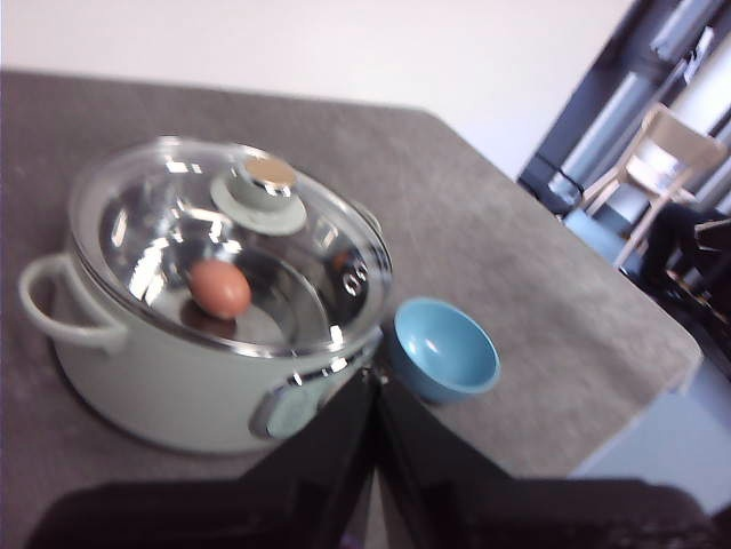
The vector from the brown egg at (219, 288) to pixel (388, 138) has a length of 26.0 inches.
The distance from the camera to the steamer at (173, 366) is 12.2 inches.
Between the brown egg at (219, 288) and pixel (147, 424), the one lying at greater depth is the brown egg at (219, 288).
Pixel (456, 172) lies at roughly 39.7 inches from the camera.
